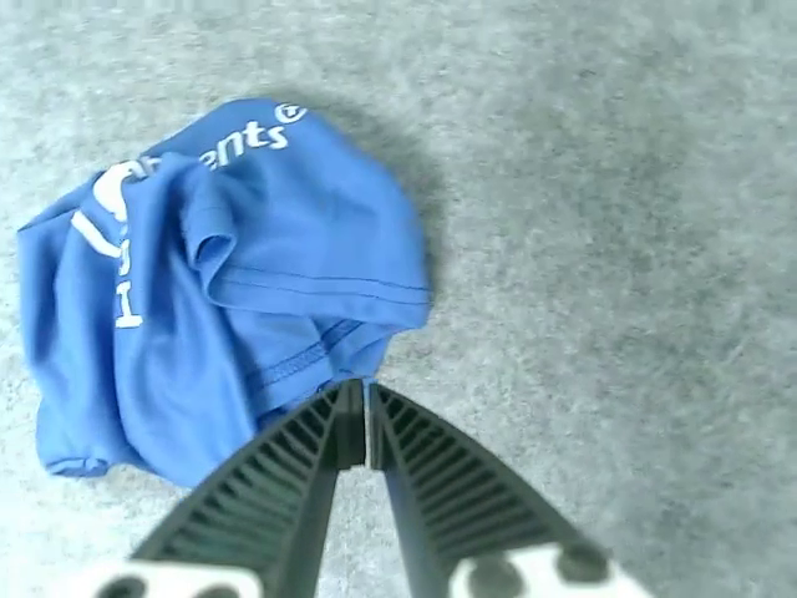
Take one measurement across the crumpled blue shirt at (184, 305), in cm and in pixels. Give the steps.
Actual size ≈ 17.8 cm
Edge pixels: (41, 393), (393, 178)
Size in the image = √((393 - 41)² + (393 - 178)²) = 412 px
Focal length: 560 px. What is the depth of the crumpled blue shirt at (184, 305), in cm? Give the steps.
Depth = focal length · actual size / size in the image = 560 · 17.8 / 412 = 24.2 cm
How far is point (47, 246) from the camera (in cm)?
24.3
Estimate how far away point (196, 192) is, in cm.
20.3
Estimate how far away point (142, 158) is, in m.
0.221
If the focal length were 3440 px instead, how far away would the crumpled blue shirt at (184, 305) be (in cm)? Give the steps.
Depth = focal length · actual size / size in the image = 3440 · 17.8 / 412 = 148.6 cm
